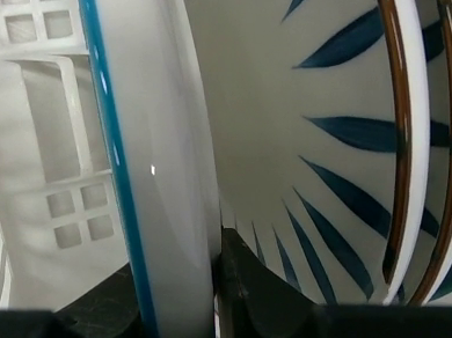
1. gripper pushed 0.02 meters where it points... still short of the blue-striped plate at pixel (292, 70)? Reply YES or NO.
YES
2. How far would my fingertips travel in a straight line to get to the upright blue-rimmed plate at pixel (153, 127)? [meters]
0.080 meters
3. Work out how far left or right the blue-striped plate at pixel (292, 70) is from the claw. [meters]
Right by 0.029 meters
